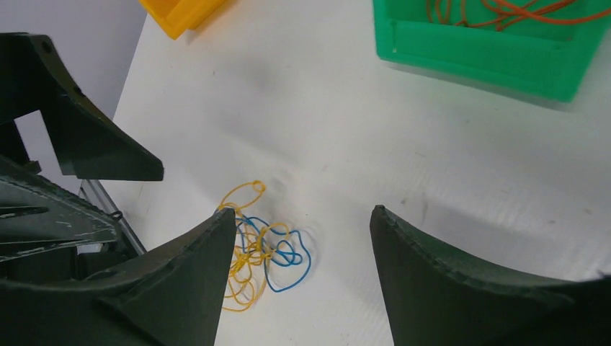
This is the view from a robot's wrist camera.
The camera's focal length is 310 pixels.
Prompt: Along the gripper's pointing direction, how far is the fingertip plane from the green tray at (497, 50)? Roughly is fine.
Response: Approximately 0.08 m

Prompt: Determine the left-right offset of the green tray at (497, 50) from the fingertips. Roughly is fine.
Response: 0.10 m to the right

